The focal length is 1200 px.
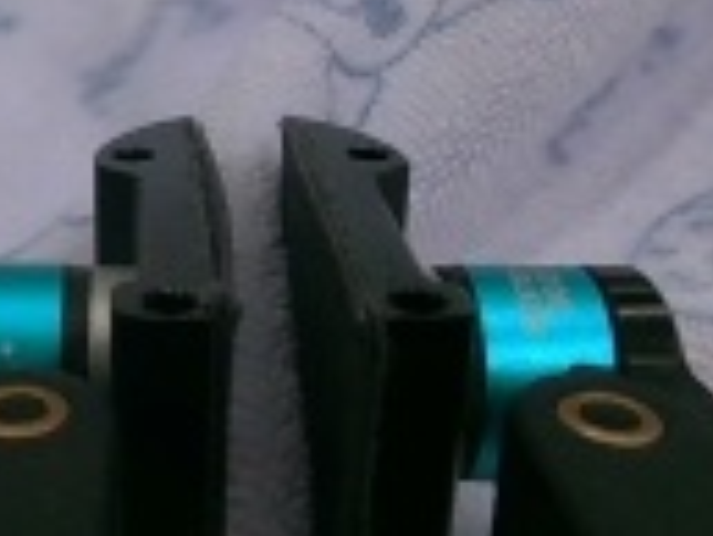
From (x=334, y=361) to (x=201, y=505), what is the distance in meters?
0.01

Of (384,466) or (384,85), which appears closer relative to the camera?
(384,466)

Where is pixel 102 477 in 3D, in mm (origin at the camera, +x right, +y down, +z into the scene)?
(-14, 11, 64)

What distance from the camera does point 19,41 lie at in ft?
0.60

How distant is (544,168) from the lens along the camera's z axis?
16.0cm

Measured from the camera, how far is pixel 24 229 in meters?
0.17

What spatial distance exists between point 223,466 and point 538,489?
23 mm

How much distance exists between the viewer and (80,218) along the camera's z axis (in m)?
0.17

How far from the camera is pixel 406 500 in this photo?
84mm

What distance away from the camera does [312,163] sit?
104mm

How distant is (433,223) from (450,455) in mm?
69

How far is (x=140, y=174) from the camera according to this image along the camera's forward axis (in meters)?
0.10

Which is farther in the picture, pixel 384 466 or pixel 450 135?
pixel 450 135

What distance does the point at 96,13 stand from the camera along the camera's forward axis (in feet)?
0.62

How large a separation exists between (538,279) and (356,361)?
0.051 feet

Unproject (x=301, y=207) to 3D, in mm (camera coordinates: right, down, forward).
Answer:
(-5, -5, 102)

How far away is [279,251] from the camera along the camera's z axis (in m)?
0.12

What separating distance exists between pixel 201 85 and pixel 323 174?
0.09 metres

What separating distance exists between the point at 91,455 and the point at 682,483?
1.25 inches

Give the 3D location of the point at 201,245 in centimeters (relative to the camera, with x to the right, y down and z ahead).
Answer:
(-1.1, -0.2, 8.7)
